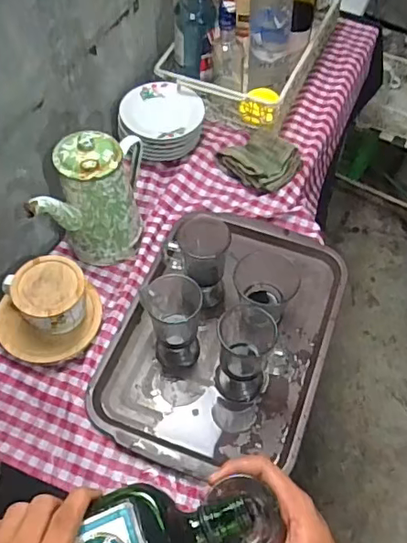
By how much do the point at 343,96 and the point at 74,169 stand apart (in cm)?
62.3

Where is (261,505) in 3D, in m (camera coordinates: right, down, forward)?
(0.047, 0.193, 0.425)

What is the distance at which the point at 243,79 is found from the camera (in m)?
1.057

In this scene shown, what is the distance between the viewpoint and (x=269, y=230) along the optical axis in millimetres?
922

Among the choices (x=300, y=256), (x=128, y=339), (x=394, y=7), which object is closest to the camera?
(x=128, y=339)

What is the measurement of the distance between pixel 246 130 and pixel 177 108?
6.01 inches

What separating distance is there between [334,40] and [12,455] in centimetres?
106.8

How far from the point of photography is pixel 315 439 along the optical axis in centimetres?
146.9

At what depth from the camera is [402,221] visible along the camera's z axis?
75.96 inches

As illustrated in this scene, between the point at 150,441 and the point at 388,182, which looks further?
the point at 388,182

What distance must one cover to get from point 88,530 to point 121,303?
20.15 inches

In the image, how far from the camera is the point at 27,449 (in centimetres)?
71.7

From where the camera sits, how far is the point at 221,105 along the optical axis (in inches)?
41.11

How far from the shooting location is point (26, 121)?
766 mm

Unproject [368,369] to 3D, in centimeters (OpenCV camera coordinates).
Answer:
(50.2, 30.0, 159.2)

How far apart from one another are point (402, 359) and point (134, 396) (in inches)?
43.75

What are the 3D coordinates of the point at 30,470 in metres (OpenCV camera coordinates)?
(-0.235, 0.270, 0.702)

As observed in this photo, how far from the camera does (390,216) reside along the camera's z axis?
1.941 m

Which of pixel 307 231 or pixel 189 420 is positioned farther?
pixel 307 231

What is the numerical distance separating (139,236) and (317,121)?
1.428 ft

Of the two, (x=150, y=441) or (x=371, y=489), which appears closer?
(x=150, y=441)

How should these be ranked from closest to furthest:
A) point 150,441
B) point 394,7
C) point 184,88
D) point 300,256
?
1. point 150,441
2. point 300,256
3. point 184,88
4. point 394,7

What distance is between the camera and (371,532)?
4.359ft
